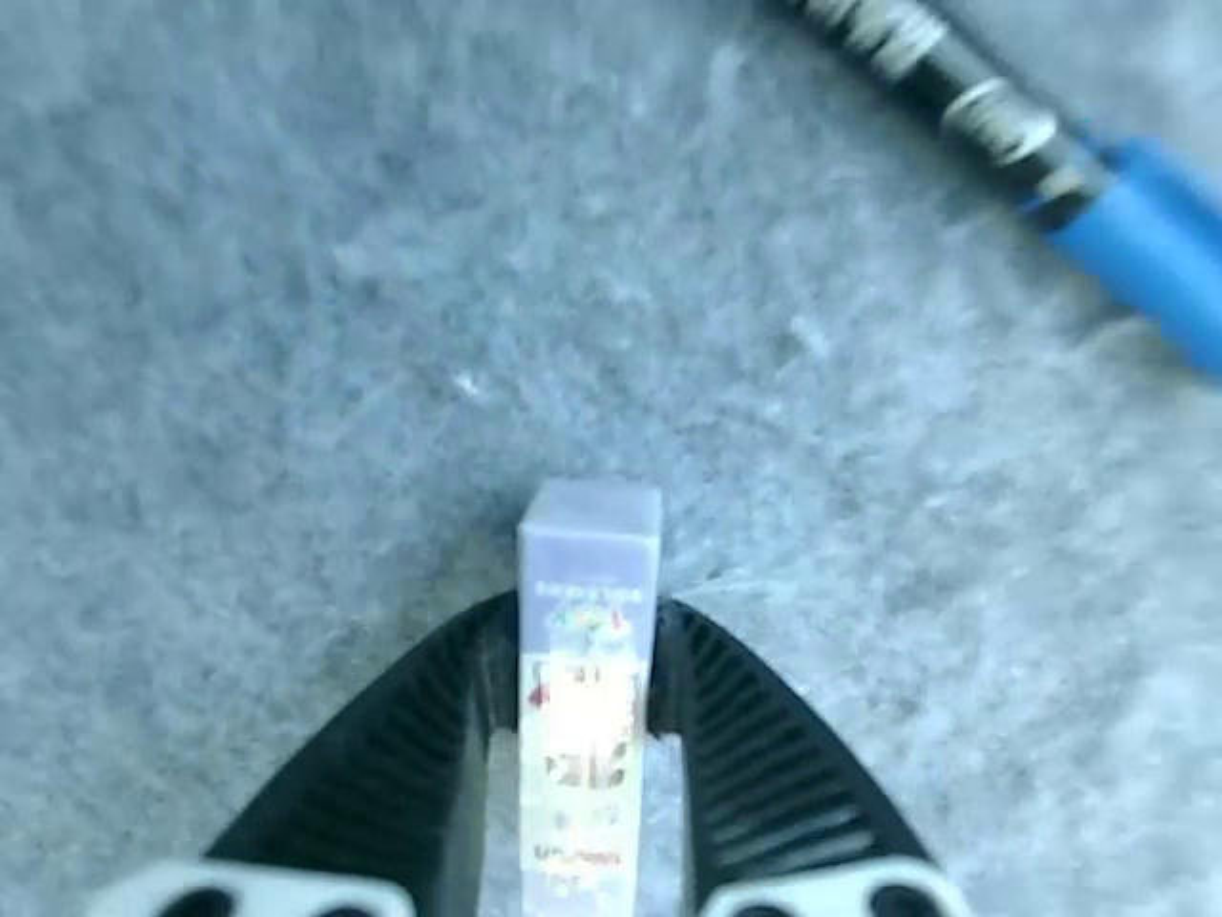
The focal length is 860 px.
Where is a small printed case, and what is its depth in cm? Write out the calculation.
Pixel: (592, 545)
Opposite edges: (520, 697), (646, 697)
Apparent size = 646 - 520 = 126 px
Actual size ≈ 1.6 cm
Depth = focal length · actual size / apparent size = 860 · 1.6 / 126 = 10.9 cm
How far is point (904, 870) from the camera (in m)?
0.077
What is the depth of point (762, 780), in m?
0.090
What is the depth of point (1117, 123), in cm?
11.4
